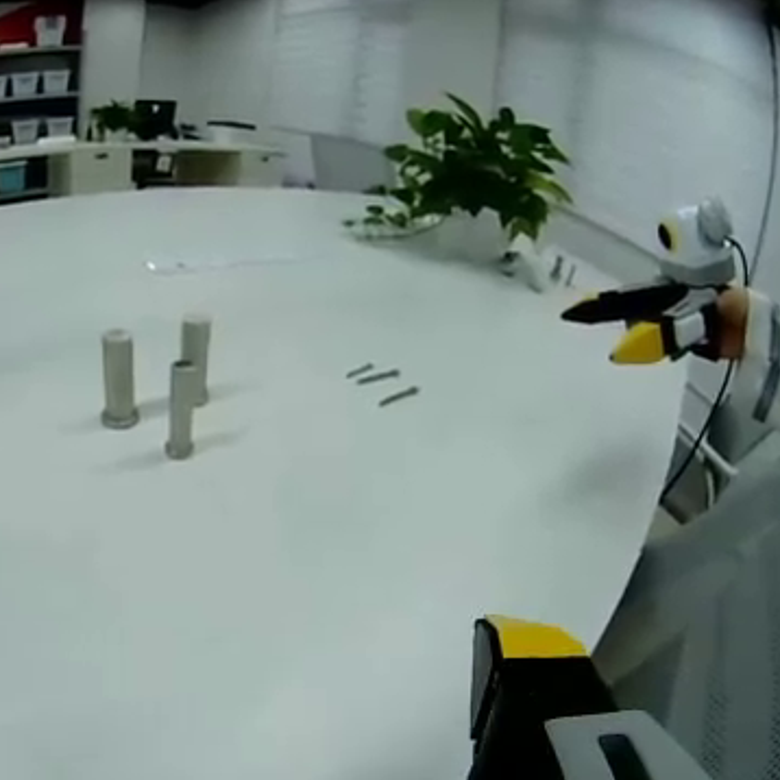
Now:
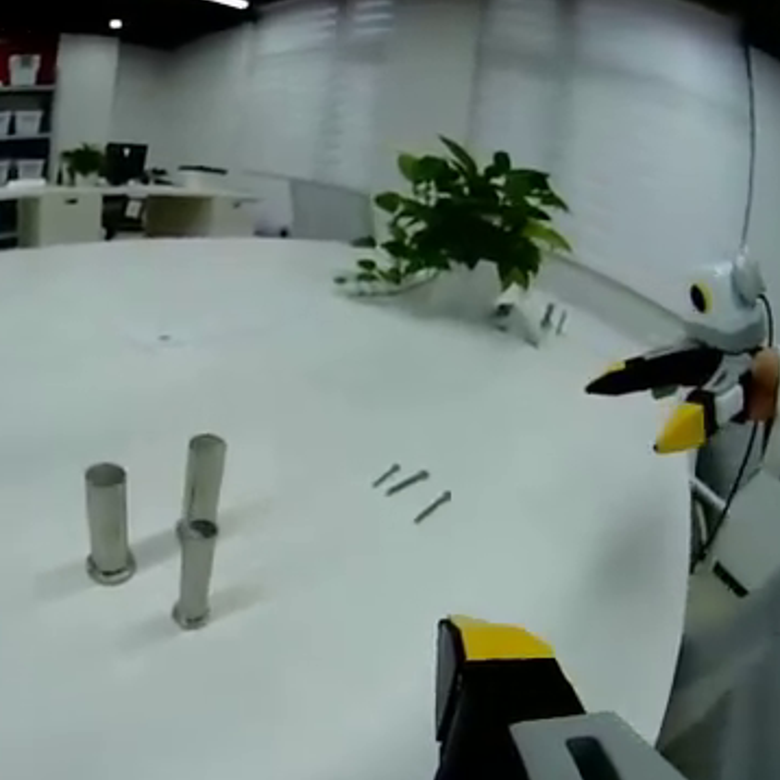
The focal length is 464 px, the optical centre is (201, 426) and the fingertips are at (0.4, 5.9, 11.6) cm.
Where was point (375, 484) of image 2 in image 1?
[349, 375]
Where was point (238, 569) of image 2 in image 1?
[223, 422]
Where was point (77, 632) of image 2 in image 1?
[87, 461]
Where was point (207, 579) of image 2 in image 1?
[191, 415]
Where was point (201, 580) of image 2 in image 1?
[185, 415]
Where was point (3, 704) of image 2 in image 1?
[14, 524]
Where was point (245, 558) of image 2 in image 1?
[230, 415]
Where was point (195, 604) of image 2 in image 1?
[181, 438]
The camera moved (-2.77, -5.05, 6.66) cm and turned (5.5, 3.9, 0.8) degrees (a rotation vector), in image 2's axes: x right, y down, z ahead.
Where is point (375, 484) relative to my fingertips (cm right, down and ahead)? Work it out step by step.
Same point in image 1: (349, 375)
Lens distortion: too large to triangulate
Estimated depth ≈ 32.5 cm
Right of the camera ≈ 12.9 cm
Down from the camera ≈ 4.4 cm
Offset = (right, down, depth) - fingertips = (12.9, 4.4, 32.5) - (0.4, 5.9, 11.6) = (12.5, -1.5, 20.9) cm
Between the fingers? no
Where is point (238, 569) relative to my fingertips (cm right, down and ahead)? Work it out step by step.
Same point in image 1: (223, 422)
Lens distortion: small
Without the rotation = (223, 422) rotated by (-5.5, -3.9, -0.8) degrees = (192, 467)
Parallax in y = 467 - 569 = -102 px
Pixels from centre = 467 - 426 = 41 px
Depth = (focal length × move down - pixels from centre × move ahead) / parallax = (464 × (-5.05) - 41 × 6.66) / (-102) = (-2343.2 - 273.06) / (-102) = -2616.26 / (-102) = 25.6 cm
Right of the camera ≈ 2.1 cm
Down from the camera ≈ 8.2 cm
Offset = (right, down, depth) - fingertips = (2.1, 8.2, 25.6) - (0.4, 5.9, 11.6) = (1.7, 2.3, 14.0) cm
Between the fingers? no
